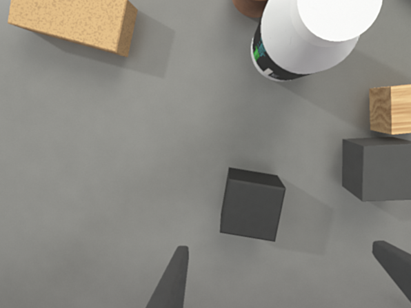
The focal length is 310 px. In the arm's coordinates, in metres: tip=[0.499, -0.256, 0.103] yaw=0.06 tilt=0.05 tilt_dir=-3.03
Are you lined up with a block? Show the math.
Block: pixel (251, 204)
Spot straight below the gripper: (261, 193)
Error right in the image ≈ -0.006 m
Error up in the image ≈ -0.008 m
Image right, in the arm's axes = (cos(yaw), sin(yaw)) = (cos(0.06), sin(0.06)) = (0.998, 0.060)
Image up, in the arm's axes = (-sin(yaw), cos(yaw)) = (-0.060, 0.998)
Move = error right × image right + error up × image up = -0.006 × (0.998, 0.060) + (-0.008) × (-0.060, 0.998) = (-0.006, -0.008) m
Target = tip + move = (0.499, -0.256) + (-0.006, -0.008) = (0.493, -0.264) m
Length of the move = √((-0.006)² + (-0.008)²) = 0.010 m
Lined up (within 0.02 m)? 0.010 < 0.02, so yes
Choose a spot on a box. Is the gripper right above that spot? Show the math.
Box: pixel (74, 14)
Spot straight below the gripper: (261, 193)
Error right in the image ≈ -0.120 m
Error up in the image ≈ 0.118 m
Image right, in the arm's axes = (cos(yaw), sin(yaw)) = (cos(0.06), sin(0.06)) = (0.998, 0.060)
Image up, in the arm's axes = (-sin(yaw), cos(yaw)) = (-0.060, 0.998)
Move = error right × image right + error up × image up = -0.120 × (0.998, 0.060) + 0.118 × (-0.060, 0.998) = (-0.127, 0.111) m
Target = tip + move = (0.499, -0.256) + (-0.127, 0.111) = (0.372, -0.145) m
Length of the move = √((-0.127)² + 0.111²) = 0.169 m
Lined up (within 0.02 m)? 0.169 ≥ 0.02, so no
